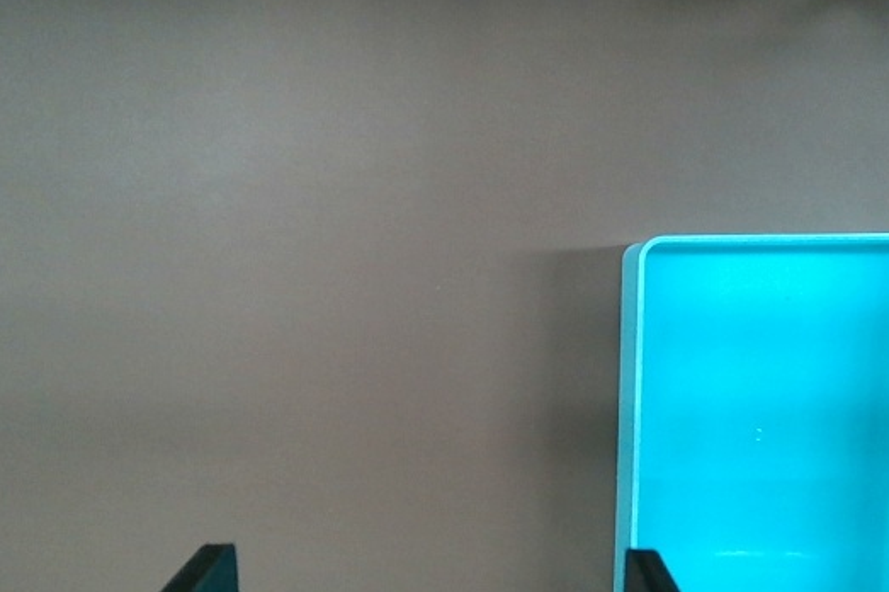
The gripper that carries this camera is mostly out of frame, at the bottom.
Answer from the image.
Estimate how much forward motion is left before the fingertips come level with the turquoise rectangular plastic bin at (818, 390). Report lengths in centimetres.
Still 34.5 cm.
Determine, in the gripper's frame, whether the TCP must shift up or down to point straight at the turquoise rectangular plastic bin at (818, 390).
Move the gripper down.
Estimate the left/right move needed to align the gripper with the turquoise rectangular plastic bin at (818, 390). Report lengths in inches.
Around 11.0 in right.
